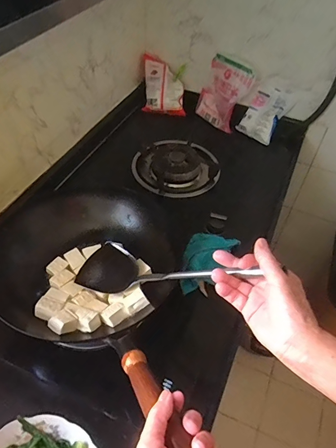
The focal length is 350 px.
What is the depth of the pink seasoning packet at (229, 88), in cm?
112.4
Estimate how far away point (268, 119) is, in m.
1.085
